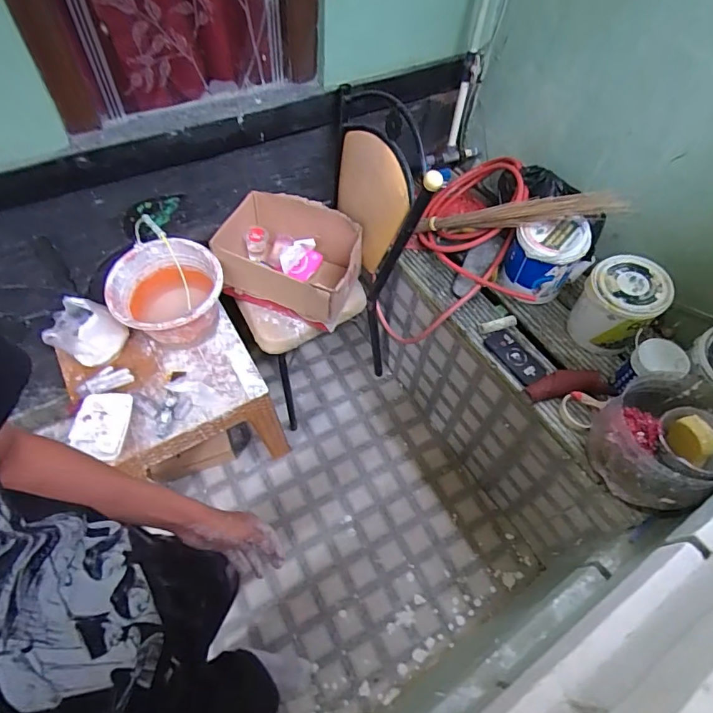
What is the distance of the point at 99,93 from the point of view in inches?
38.34

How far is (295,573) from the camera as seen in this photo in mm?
1403

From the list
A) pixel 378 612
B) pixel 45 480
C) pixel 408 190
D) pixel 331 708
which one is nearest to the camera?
pixel 45 480

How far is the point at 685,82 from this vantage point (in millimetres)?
952

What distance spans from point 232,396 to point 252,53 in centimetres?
81.8

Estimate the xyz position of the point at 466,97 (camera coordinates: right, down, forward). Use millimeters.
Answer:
(317, -747, 1312)

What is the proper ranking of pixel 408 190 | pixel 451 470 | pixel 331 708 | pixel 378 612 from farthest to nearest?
pixel 451 470 > pixel 378 612 > pixel 331 708 > pixel 408 190

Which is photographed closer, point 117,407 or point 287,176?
point 117,407

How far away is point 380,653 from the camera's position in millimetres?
1318

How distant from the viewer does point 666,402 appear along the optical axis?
3.345 ft

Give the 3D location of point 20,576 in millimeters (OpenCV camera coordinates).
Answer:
(-223, 146, 302)

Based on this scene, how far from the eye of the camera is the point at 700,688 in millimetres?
373

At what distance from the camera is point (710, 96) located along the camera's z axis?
91.8cm

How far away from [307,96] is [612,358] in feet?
3.363

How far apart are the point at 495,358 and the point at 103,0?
113.0 centimetres

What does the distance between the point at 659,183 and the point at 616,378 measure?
463 millimetres

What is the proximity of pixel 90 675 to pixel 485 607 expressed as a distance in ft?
4.278

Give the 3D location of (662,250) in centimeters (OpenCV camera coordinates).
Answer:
(74.7, -26.0, 111.1)

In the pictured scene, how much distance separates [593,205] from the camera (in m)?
1.080

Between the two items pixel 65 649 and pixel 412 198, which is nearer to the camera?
pixel 65 649

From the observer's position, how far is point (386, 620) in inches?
53.56

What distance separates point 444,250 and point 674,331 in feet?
2.164
